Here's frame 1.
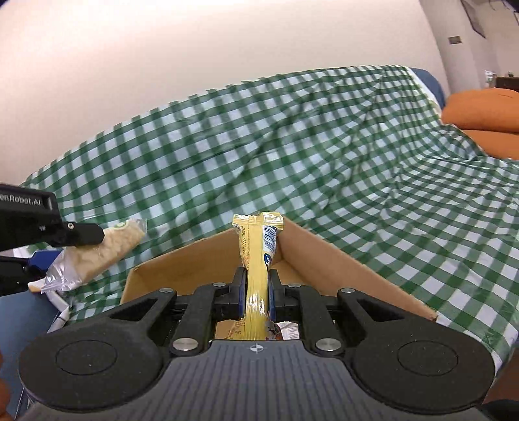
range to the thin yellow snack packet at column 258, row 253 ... 133 millimeters
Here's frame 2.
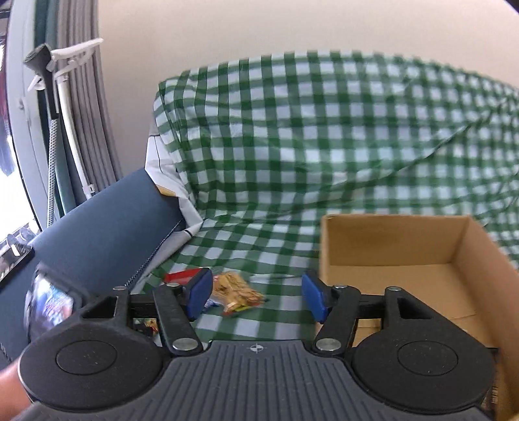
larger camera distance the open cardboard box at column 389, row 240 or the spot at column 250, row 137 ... the spot at column 250, row 137
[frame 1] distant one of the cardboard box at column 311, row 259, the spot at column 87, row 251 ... the cardboard box at column 311, row 259
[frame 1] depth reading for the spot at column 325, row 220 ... 617 millimeters
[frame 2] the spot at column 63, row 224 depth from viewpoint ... 326 millimeters
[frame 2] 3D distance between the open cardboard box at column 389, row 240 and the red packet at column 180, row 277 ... 383 millimeters
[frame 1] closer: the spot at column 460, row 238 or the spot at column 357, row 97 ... the spot at column 460, row 238
